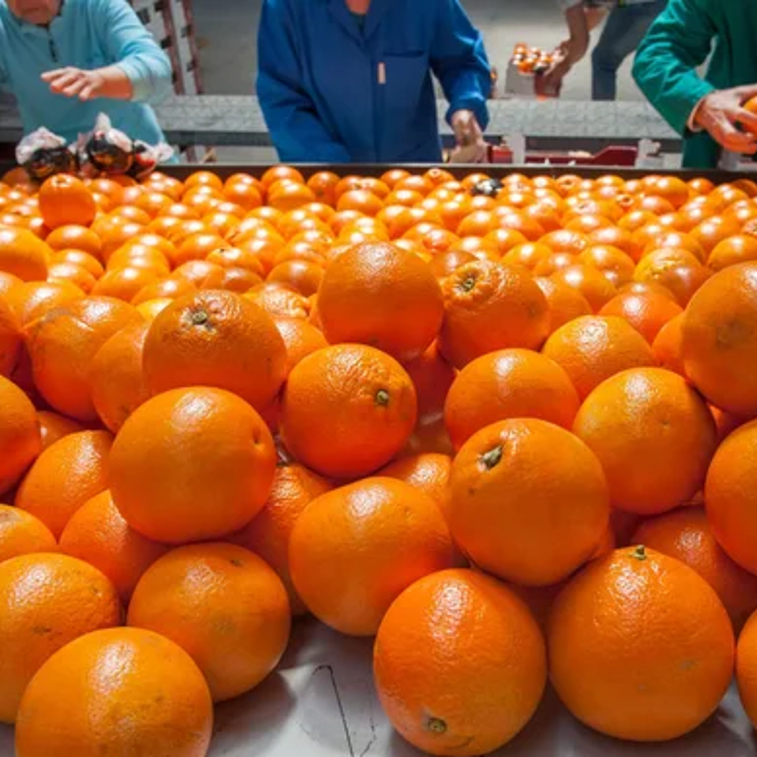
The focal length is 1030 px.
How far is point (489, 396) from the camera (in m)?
0.49
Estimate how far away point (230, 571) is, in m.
0.46
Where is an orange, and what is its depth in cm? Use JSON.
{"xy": [643, 652], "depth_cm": 43.1}
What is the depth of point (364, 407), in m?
0.48
